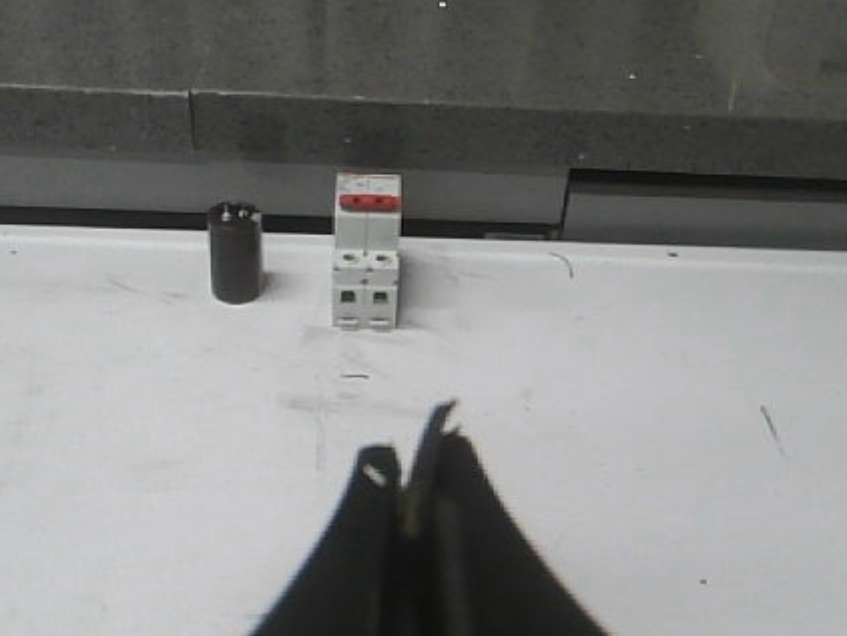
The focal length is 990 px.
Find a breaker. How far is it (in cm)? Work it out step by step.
Position in the image: (370, 199)
Opposite edges: (364, 326), (368, 176)
Size in the image = √((368 − 364)² + (326 − 176)²) = 150 px
Real size ≈ 8.2 cm
Depth = focal length × real size / size in the image = 990 × 8.2 / 150 = 54.1 cm
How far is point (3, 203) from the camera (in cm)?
61.2
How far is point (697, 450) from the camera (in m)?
0.47
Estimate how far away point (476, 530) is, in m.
0.09
